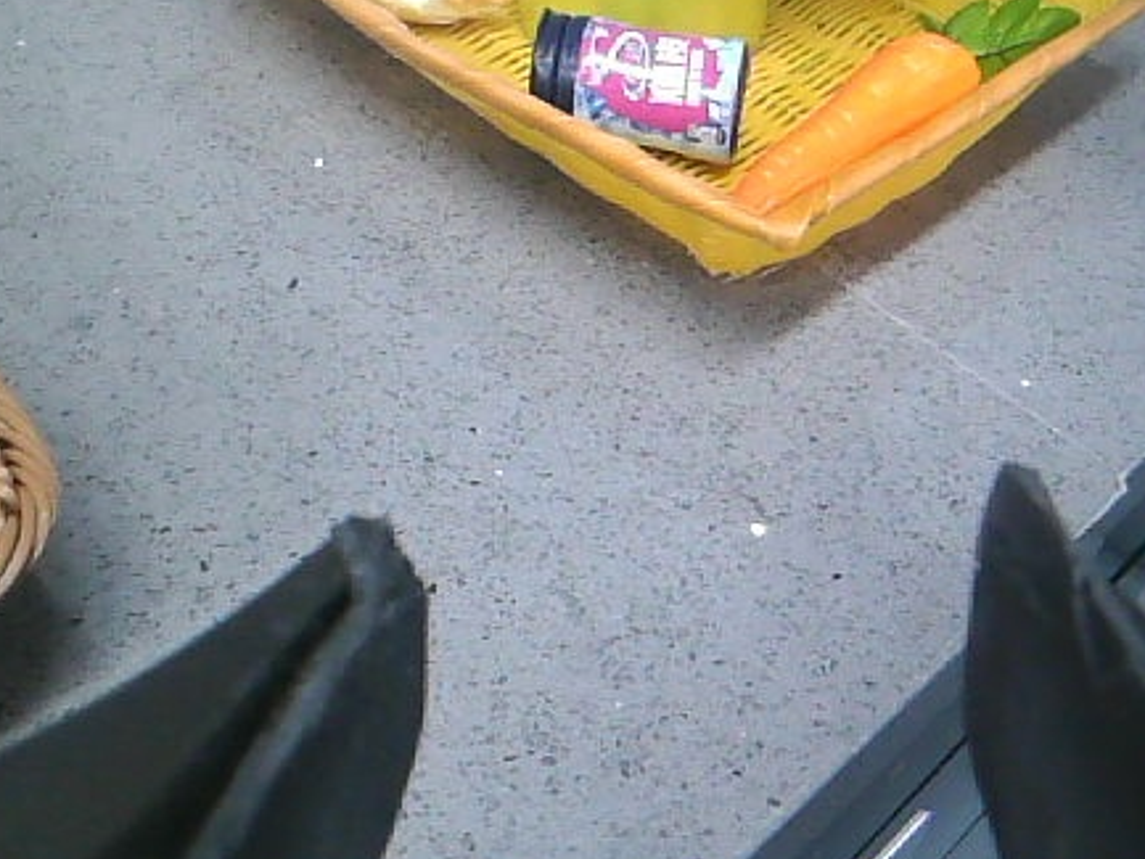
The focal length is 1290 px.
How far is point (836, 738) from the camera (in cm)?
34.1
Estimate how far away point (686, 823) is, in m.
0.320
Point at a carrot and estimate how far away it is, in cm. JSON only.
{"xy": [926, 70], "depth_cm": 50.2}
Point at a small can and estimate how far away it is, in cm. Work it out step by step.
Location: (662, 88)
Edge pixels: (532, 68), (741, 103)
Span in pixels = √((741 - 532)² + (103 - 68)²) = 212 px
Physical span ≈ 7.7 cm
Depth = focal length · physical span / span in pixels = 1290 · 7.7 / 212 = 46.9 cm
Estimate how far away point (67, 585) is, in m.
0.349
